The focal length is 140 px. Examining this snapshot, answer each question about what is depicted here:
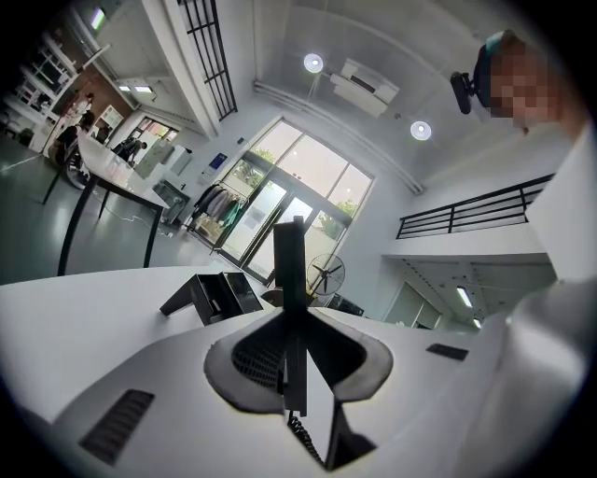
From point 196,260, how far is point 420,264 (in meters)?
5.177

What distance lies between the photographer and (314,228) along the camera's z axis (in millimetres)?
3580

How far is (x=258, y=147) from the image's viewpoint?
3.638m

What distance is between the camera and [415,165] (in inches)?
130.23

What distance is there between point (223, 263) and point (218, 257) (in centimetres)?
28.5

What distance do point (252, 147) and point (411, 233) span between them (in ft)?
16.480

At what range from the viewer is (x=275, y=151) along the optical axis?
12.085ft

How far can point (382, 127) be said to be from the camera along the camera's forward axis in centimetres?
314.6

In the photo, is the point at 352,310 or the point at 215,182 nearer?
the point at 352,310

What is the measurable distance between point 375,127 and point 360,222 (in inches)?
119.00

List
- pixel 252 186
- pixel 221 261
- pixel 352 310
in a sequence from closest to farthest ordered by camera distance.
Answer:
pixel 352 310 → pixel 221 261 → pixel 252 186

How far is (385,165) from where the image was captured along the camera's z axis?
3.638 m

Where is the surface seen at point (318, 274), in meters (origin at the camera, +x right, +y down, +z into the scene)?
(0.521, 0.836, 3.232)

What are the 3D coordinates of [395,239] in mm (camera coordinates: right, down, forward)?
(2678, 25, 3372)

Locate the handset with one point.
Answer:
(292, 280)

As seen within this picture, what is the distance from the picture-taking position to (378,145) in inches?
137.32

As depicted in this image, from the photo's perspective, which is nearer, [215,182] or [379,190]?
[215,182]

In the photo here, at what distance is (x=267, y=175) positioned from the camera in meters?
3.500
